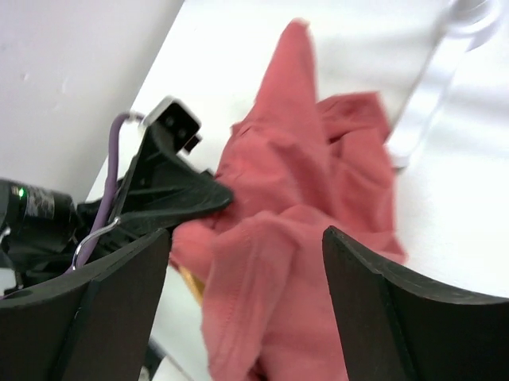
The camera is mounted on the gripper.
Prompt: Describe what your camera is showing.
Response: A crumpled pinkish-red cloth lies on a white surface, with a black gripper-like device with cables reaching in from the left, a blurry white object at the upper right, and two dark fingers at the bottom edge.

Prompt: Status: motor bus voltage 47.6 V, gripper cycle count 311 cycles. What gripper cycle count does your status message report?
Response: 311 cycles

Prompt: Is the cloth at (x=232, y=292) within a radius of 9 cm around the gripper fingertips? (yes/no)
Response: Yes

Prompt: Tell me whether the jaws would still fall short of the point at (x=318, y=199) once pushed 3.7 cm along their axis. (yes/no)
Response: Yes

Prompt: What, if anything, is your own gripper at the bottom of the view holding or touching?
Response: Its fingers are open and don't appear to be holding anything, though they are close to the fabric.

